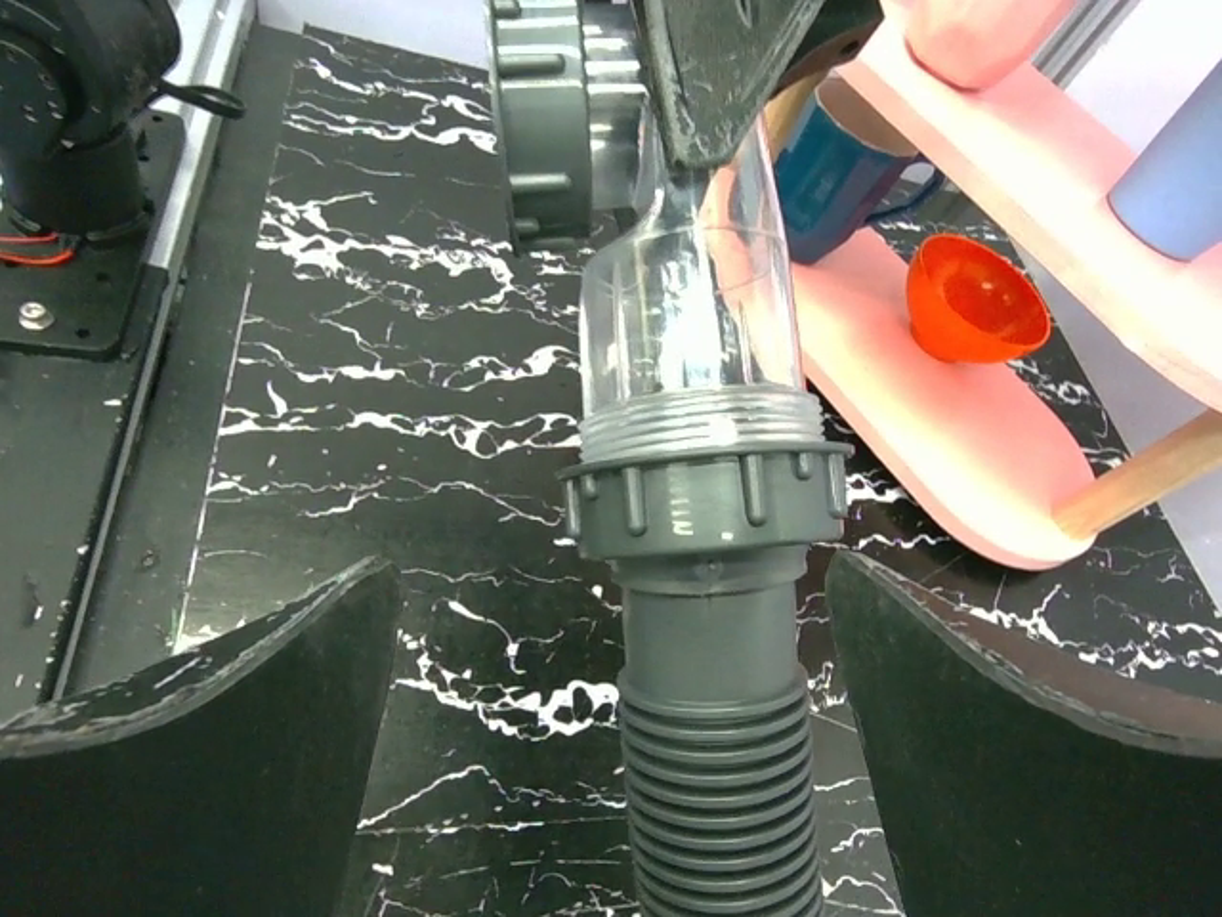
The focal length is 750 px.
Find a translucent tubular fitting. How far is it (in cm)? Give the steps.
Position in the image: (690, 333)
Edge pixels: (583, 297), (790, 277)
Size in pixels = sqrt((790 - 583)**2 + (297 - 277)**2) = 208 px
Real size ~ 4.8 cm
Depth = focal length * real size / size in pixels = 750 * 4.8 / 208 = 17.3 cm
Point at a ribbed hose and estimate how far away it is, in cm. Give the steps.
Position in the image: (718, 778)
Edge pixels: (628, 802), (811, 790)
Size in pixels = sqrt((811 - 628)**2 + (802 - 790)**2) = 183 px
Real size ~ 4.0 cm
Depth = focal length * real size / size in pixels = 750 * 4.0 / 183 = 16.4 cm
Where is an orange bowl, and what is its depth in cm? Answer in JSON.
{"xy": [974, 306], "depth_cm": 57.0}
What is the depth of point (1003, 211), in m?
0.393
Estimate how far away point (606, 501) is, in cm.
15.9
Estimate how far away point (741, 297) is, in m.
0.158
